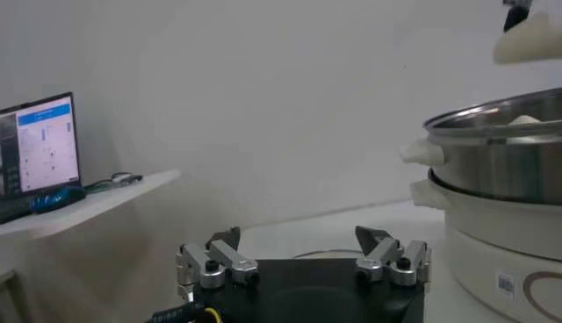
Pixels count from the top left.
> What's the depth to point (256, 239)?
71.8 cm, roughly.
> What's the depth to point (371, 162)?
73.6 cm, roughly.
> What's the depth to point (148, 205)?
86.7 cm, roughly.
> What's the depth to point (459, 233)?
35.3 cm, roughly.
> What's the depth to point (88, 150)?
86.4 cm, roughly.
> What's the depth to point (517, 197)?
26.9 cm, roughly.
